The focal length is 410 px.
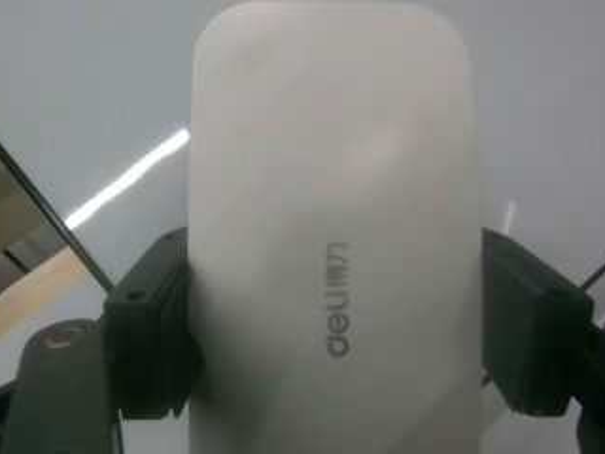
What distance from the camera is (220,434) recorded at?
0.08 metres

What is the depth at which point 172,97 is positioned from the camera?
14.5 centimetres

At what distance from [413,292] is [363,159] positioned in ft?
0.09

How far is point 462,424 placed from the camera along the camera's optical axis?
82 millimetres

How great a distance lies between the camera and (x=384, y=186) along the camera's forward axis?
8.2cm

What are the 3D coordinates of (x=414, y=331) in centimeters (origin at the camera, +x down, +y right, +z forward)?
(2.1, 2.2, 8.2)

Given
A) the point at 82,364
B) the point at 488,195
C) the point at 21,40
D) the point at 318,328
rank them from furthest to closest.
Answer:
the point at 488,195, the point at 21,40, the point at 318,328, the point at 82,364

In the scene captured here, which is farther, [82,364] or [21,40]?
[21,40]

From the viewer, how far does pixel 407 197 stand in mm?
83

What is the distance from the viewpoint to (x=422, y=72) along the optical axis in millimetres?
84

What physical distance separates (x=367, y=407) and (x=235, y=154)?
57mm

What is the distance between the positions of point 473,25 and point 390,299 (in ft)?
0.47

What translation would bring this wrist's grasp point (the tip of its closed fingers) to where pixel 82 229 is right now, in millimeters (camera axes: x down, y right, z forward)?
(-7, -80, 22)

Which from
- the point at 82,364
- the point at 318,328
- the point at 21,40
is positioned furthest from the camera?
the point at 21,40

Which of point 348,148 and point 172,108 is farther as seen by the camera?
point 172,108

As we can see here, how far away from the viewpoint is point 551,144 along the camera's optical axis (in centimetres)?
17.7

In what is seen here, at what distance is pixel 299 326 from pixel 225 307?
15 millimetres

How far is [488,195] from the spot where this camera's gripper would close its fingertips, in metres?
0.09

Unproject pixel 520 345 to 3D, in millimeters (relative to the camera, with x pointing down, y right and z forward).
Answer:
(20, 38, 72)

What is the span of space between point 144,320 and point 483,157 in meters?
0.15

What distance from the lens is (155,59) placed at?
0.476ft

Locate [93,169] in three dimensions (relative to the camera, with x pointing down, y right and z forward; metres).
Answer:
(-0.020, -0.072, 0.138)

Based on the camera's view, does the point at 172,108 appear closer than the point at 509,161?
Yes

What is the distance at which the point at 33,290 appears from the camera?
1.262ft

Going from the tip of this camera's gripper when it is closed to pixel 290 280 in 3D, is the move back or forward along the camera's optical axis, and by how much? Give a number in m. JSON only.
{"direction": "back", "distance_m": 0.032}

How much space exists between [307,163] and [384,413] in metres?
0.05

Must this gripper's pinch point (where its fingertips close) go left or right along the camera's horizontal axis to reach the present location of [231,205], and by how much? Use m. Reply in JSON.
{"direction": "left", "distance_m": 0.020}
